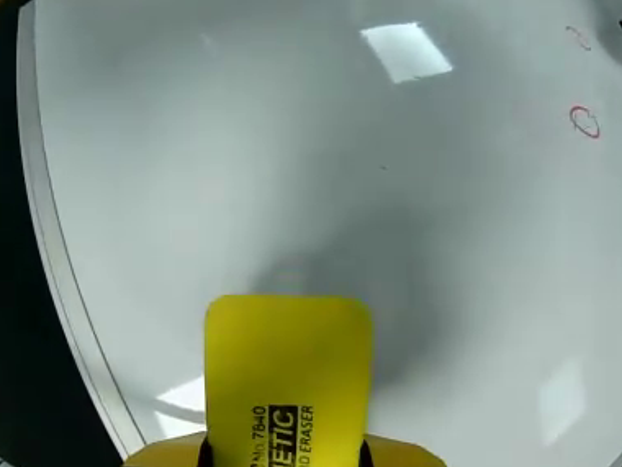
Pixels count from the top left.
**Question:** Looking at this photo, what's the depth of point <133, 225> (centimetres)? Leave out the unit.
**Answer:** 14.8

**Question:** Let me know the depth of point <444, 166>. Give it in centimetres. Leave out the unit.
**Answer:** 16.8

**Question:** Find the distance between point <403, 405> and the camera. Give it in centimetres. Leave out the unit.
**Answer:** 14.3

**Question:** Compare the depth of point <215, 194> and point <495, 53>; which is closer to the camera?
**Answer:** point <215, 194>

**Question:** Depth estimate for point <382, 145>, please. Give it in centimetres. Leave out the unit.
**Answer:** 16.6

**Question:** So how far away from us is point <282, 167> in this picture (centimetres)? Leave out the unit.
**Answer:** 15.9

